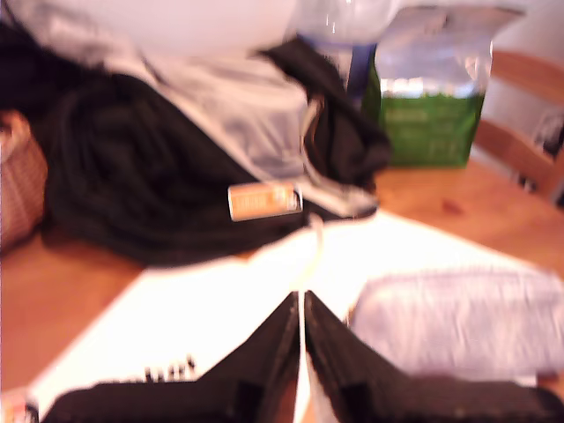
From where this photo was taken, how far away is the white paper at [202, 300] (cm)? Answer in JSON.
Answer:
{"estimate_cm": 35.8}
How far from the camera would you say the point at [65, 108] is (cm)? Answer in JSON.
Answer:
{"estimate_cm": 40.3}
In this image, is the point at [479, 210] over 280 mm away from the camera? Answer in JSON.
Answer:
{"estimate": true}
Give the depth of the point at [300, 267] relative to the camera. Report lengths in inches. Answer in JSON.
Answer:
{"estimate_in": 15.6}
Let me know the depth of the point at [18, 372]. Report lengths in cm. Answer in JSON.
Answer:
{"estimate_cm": 29.5}
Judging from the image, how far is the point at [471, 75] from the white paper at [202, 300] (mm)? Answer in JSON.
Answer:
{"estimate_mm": 502}
